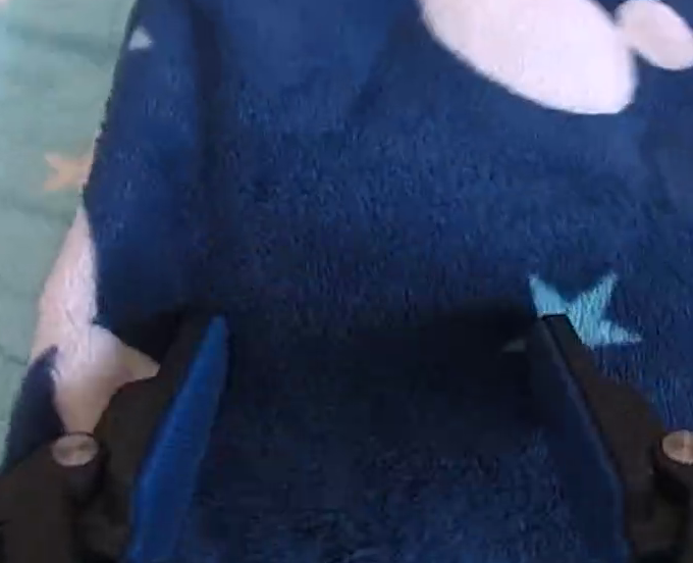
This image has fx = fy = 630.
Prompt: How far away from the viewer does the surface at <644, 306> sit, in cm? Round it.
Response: The camera is 12 cm from the surface at <644, 306>.

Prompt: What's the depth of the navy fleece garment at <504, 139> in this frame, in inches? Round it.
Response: It's 5 in away.

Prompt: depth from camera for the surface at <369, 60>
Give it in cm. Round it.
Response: It's roughly 13 cm from the lens.

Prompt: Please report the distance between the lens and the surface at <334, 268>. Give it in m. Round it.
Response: That's 0.11 m.

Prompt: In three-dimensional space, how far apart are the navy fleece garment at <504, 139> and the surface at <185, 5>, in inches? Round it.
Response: Just about 3 in.

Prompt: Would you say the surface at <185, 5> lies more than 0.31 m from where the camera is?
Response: No.

